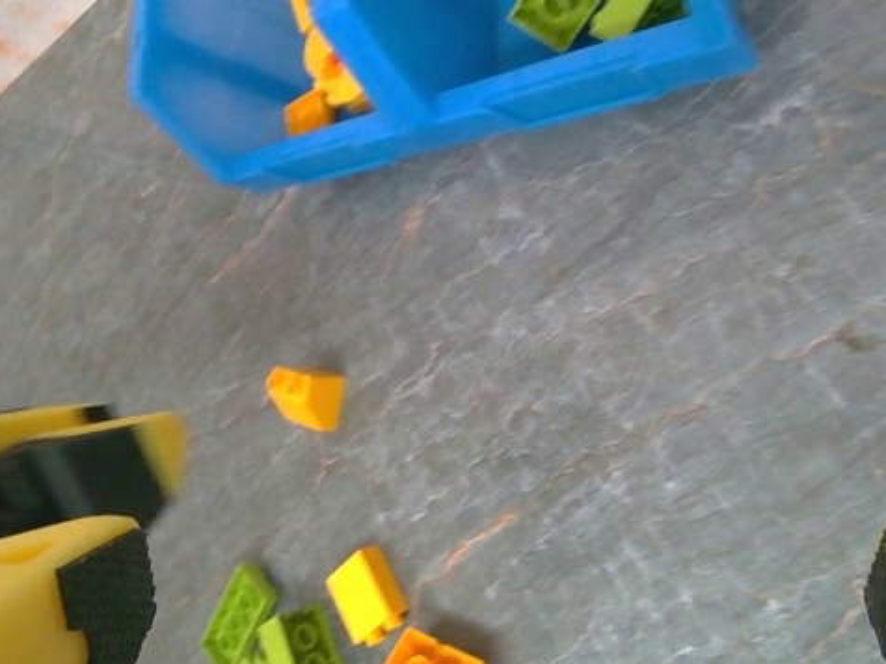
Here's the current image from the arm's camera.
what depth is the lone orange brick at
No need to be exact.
406 mm
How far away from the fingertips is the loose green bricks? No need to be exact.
363 mm
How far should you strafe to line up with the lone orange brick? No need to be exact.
111 mm to the left
